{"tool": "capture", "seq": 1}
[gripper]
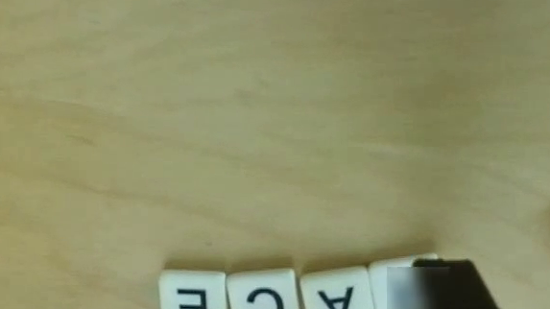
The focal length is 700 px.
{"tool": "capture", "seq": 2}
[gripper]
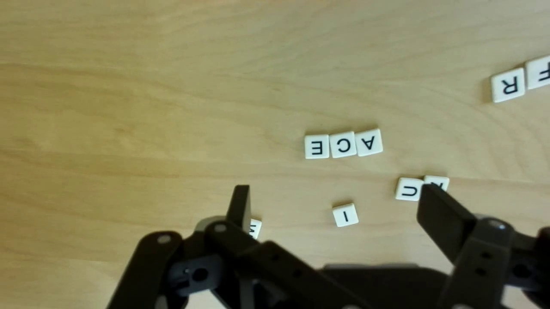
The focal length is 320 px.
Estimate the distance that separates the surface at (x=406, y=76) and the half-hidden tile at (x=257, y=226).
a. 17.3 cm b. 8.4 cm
a
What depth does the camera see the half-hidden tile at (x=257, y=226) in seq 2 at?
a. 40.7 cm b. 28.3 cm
b
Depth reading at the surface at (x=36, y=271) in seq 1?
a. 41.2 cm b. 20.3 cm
b
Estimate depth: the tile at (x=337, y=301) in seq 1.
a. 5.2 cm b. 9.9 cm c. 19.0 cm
c
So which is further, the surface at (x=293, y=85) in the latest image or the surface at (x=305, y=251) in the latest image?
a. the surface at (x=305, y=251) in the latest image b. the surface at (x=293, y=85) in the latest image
a
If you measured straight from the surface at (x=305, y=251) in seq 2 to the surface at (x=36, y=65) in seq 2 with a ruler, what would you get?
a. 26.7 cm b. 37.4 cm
a
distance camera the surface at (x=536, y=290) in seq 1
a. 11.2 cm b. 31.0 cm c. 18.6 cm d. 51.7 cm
c
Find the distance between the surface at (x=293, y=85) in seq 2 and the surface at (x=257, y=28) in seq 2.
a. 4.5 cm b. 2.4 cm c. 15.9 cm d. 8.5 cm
a
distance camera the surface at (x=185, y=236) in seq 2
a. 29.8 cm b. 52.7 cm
a
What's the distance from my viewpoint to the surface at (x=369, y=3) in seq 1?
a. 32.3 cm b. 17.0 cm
b
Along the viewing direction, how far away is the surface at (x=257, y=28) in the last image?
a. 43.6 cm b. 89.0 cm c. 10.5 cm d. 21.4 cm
d
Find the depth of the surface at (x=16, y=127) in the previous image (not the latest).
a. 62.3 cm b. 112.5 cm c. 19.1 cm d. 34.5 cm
c
